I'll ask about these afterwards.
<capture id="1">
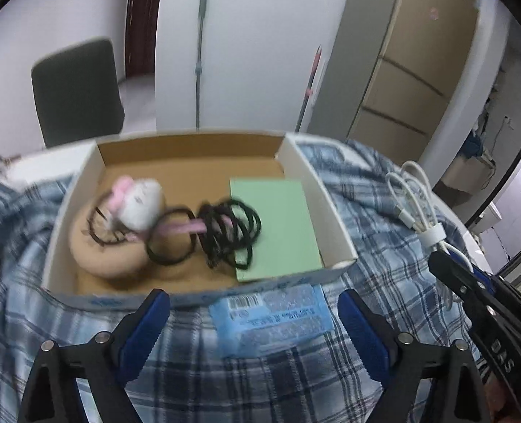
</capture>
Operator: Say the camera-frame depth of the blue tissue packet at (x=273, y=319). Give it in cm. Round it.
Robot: 14 cm
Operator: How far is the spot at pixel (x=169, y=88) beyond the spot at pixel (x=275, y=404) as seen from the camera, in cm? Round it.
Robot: 94 cm
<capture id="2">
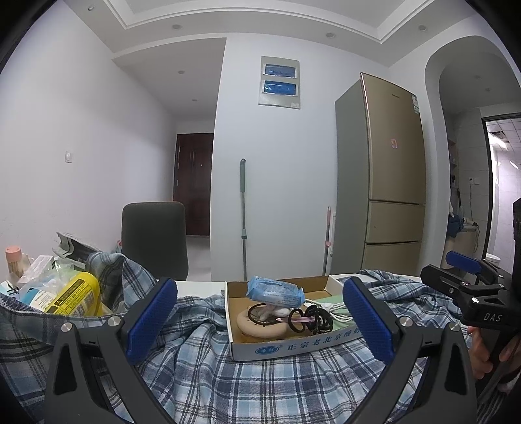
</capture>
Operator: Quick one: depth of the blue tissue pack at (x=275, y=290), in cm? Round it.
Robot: 27 cm
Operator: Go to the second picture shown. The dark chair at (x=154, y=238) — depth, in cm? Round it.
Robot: 95 cm
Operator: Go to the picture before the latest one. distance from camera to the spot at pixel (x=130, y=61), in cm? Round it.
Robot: 263 cm
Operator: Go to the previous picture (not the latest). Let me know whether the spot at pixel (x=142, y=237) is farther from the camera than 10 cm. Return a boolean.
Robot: true
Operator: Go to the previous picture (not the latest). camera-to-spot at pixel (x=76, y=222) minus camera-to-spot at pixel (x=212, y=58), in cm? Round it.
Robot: -85 cm
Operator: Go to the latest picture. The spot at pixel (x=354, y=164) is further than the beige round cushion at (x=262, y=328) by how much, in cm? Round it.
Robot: 94 cm
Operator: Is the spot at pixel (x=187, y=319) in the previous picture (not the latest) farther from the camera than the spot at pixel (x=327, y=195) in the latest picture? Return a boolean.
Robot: false
